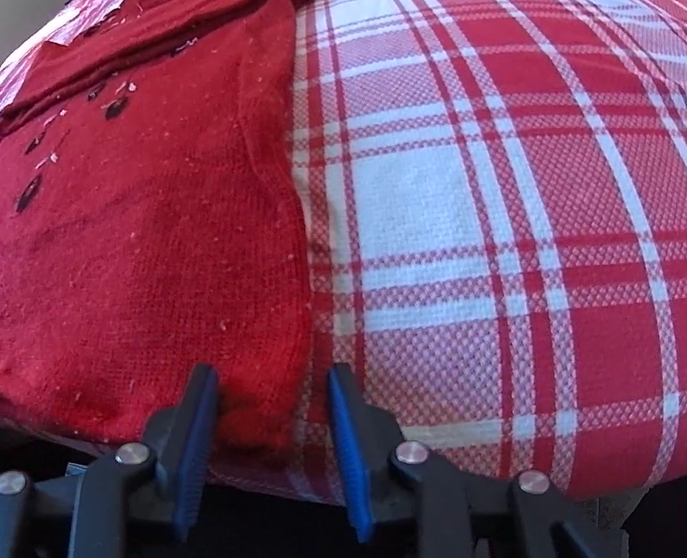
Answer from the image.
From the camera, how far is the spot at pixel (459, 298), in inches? It's roughly 5.0 in from the lens.
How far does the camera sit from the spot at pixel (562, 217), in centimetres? Its depth is about 12.8 cm.
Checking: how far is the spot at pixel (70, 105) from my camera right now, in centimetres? The spot at pixel (70, 105) sits about 28.6 cm away.
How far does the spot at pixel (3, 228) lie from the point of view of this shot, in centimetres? Roughly 20.6 cm from the viewpoint.
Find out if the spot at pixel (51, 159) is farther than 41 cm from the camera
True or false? false
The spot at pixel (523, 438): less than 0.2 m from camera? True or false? true
